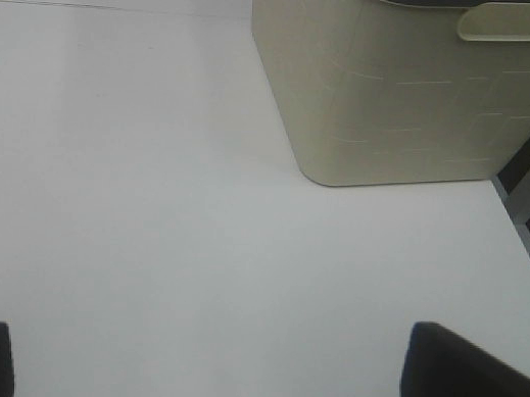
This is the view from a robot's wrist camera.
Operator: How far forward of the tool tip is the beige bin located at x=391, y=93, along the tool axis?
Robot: Around 12.2 inches
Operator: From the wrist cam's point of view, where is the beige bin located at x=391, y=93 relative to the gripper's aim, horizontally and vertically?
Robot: Right: 5.9 inches, then up: 1.1 inches
